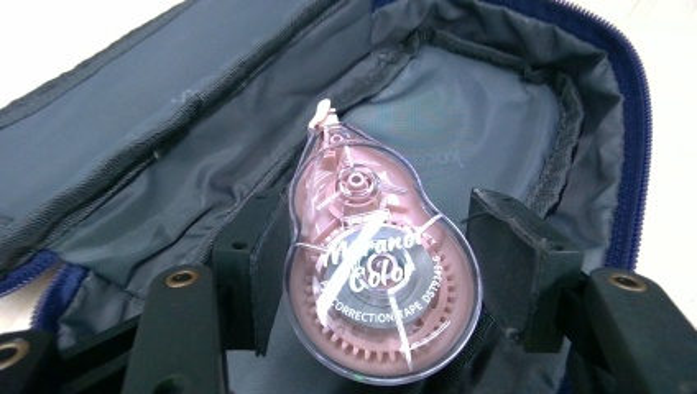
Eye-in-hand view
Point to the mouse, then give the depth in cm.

I can't see the mouse here.

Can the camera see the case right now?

Yes

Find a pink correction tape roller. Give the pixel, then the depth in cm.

<373, 279>, 8.0 centimetres

